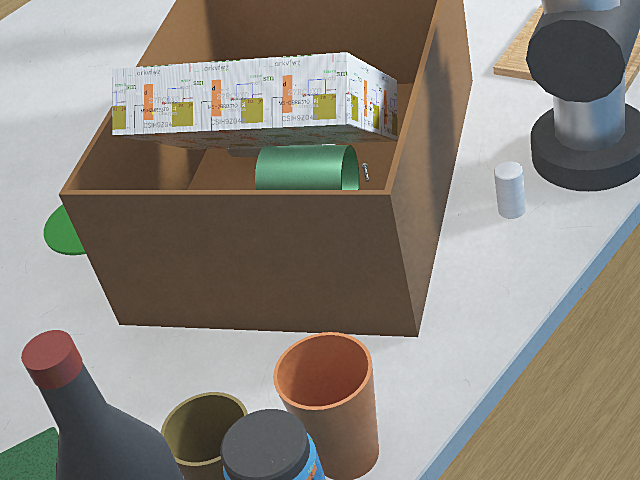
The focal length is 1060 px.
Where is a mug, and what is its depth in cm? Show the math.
Position in the image: (307, 168)
Edge pixels: (256, 167), (358, 167)
Apparent size = 358 - 256 = 102 px
Real size ~ 10.8 cm
Depth = focal length * real size / apparent size = 1060 * 10.8 / 102 = 112.2 cm
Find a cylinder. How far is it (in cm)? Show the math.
Position in the image: (510, 190)
Edge pixels: (507, 162), (512, 218)
Apparent size = sqrt((512 - 507)**2 + (218 - 162)**2) = 56 px
Real size ~ 5.7 cm
Depth = focal length * real size / apparent size = 1060 * 5.7 / 56 = 107.9 cm
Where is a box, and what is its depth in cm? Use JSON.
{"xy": [256, 102], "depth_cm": 90.0}
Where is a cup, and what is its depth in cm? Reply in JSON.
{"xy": [328, 382], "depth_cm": 86.2}
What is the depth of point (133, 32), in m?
1.480
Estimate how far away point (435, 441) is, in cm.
86.9
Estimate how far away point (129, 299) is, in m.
1.014
